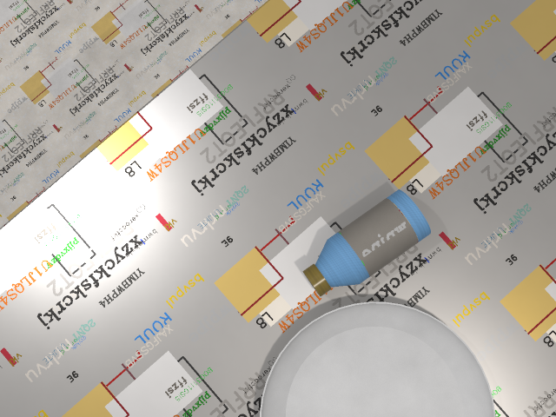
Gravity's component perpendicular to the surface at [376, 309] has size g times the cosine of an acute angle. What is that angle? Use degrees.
41
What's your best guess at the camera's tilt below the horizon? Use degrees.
85
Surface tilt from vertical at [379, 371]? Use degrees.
90
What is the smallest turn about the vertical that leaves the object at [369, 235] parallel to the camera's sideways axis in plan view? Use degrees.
35
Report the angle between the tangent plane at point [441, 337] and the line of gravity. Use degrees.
54
